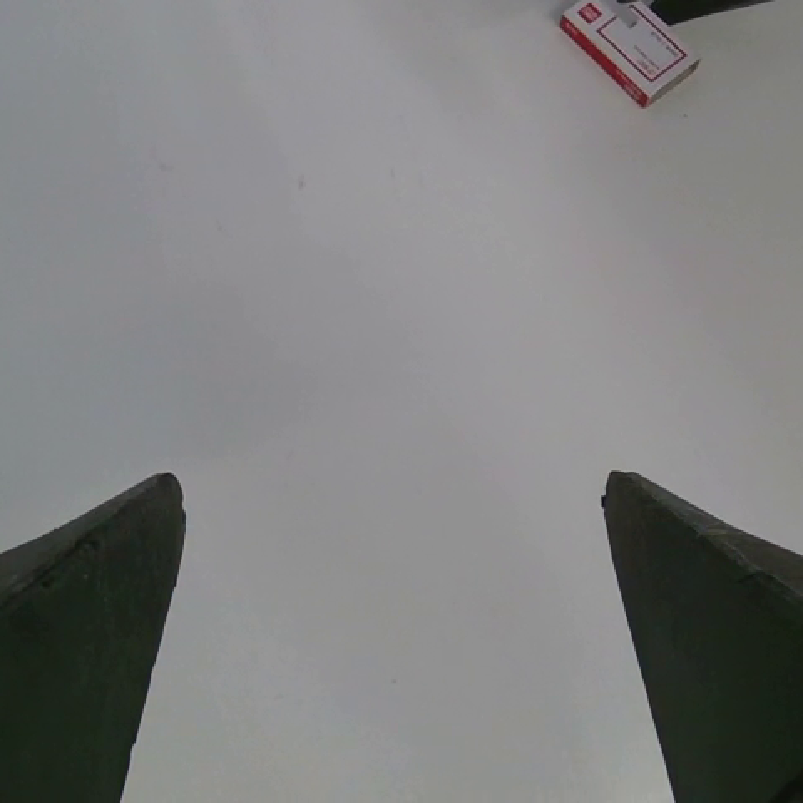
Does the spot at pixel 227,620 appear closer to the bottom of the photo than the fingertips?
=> Yes.
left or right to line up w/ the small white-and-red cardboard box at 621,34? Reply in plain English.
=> From the hand's current position, the small white-and-red cardboard box at 621,34 is to the right.
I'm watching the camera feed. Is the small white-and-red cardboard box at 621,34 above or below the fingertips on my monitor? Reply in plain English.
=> The small white-and-red cardboard box at 621,34 appears above the fingertips in the photo.
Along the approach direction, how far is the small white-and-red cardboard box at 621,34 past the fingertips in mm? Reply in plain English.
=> The forward offset of the small white-and-red cardboard box at 621,34 from the gripper's fingertips along the gripper's pointing direction is 325 mm.
